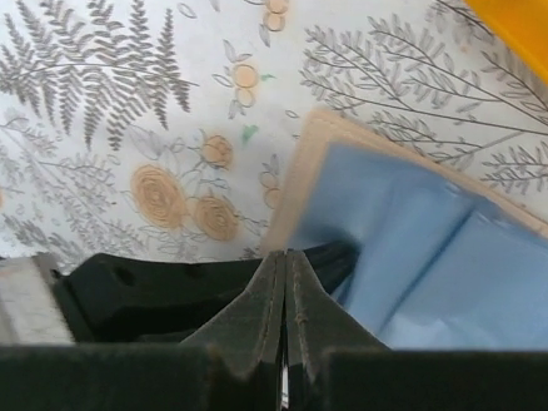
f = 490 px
**depth of pixel (203, 318)
Measure in millimetres.**
173

**Would you say pixel (512, 64) or pixel (374, 143) is farther from the camera?**
pixel (374, 143)

**Find the real distance, not the image one, between pixel (93, 113) and pixel (330, 54). Measure in millimetres.**
155

**what depth is pixel (330, 54) at
Measure in millimetres.**
201

**Work out how far pixel (385, 387) is from the camera's viewpoint. Measure in millimetres.**
31

